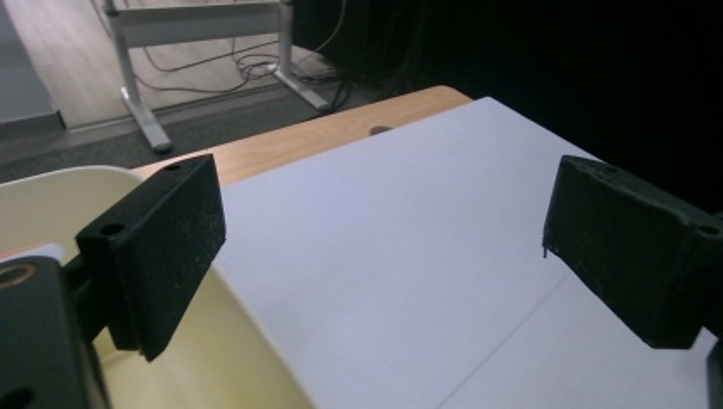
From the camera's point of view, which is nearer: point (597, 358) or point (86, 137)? point (597, 358)
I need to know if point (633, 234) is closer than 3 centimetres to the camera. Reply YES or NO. NO
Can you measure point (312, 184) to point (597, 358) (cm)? about 32.7 centimetres
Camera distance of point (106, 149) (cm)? about 143.2 centimetres
